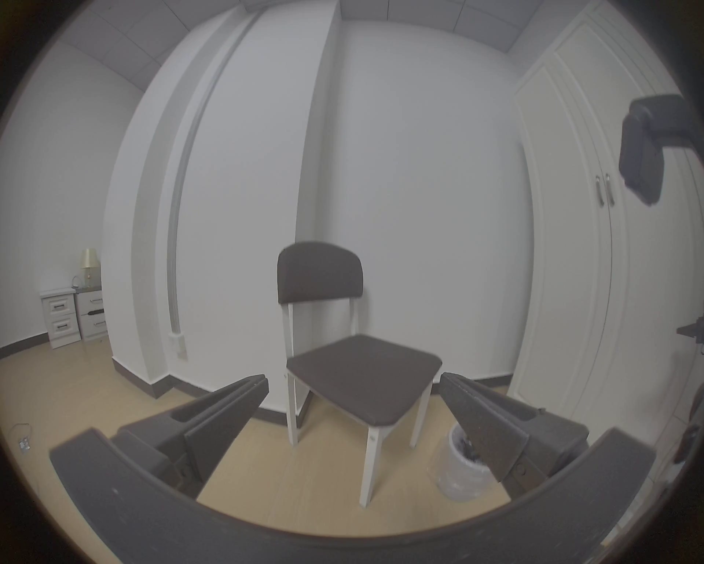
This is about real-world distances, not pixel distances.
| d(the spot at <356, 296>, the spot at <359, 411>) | 48 cm |
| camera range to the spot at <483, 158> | 81 cm |
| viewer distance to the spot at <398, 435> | 67 cm |
